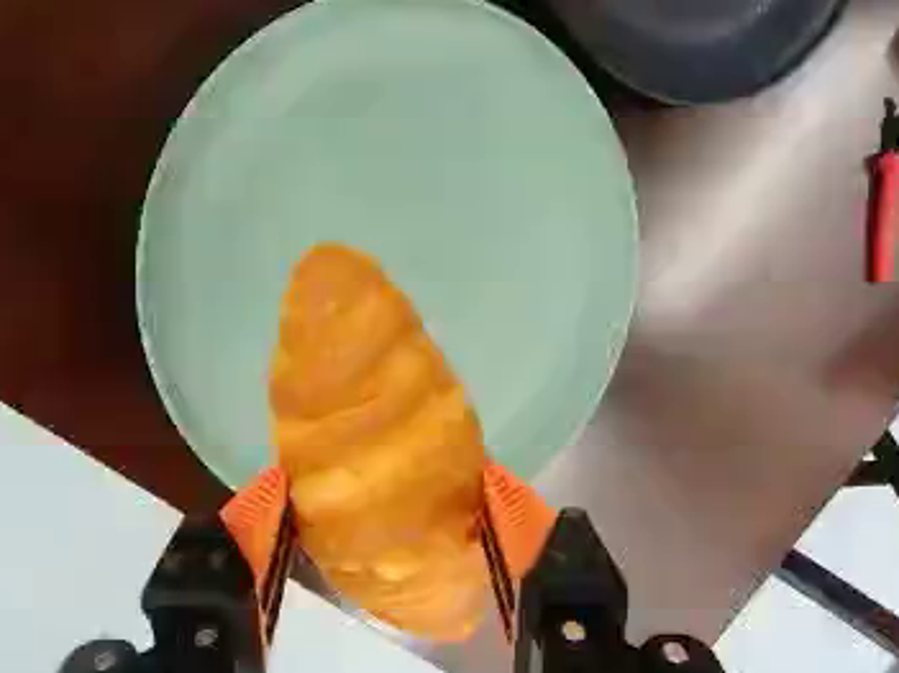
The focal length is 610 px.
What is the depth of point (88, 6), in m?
0.228
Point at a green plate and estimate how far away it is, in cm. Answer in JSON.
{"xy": [408, 126], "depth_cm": 27.8}
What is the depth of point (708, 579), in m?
0.459
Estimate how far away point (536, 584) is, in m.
0.132
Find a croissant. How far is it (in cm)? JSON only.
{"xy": [380, 451], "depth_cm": 16.5}
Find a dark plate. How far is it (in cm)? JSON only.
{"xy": [700, 31], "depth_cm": 32.5}
